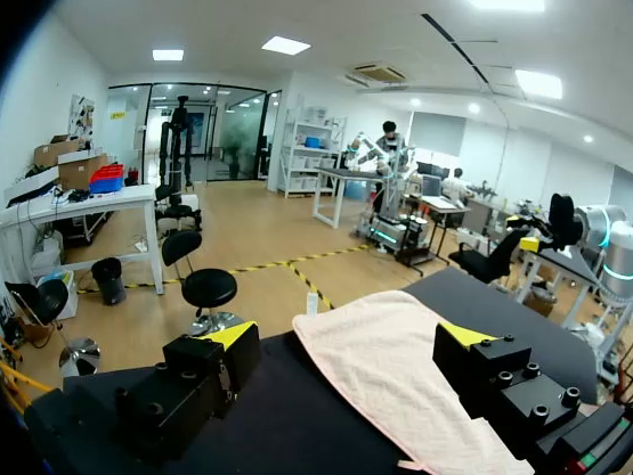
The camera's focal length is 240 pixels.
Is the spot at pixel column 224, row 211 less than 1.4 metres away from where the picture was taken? nope
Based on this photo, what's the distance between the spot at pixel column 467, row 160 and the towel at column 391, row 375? 4.33 metres
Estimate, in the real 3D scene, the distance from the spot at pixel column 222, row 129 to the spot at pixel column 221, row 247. 2.77 metres
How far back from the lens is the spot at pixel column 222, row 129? 3.83 metres
